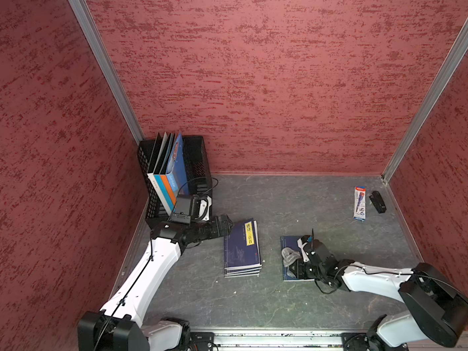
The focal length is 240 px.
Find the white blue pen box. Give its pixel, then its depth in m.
(359, 191), 1.156 m
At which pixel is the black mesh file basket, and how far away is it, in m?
(200, 174), 1.158 m
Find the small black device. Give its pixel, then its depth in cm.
(375, 198), 109.7 cm
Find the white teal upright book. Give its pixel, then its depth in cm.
(157, 175), 80.2 cm
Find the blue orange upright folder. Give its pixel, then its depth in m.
(177, 171), 0.836 m
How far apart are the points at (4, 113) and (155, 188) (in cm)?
40.5
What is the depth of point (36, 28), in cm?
59.9
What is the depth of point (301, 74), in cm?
86.7
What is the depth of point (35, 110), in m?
0.596
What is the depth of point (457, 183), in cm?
83.0
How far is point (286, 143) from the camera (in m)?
1.108
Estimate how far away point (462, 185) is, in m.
0.808
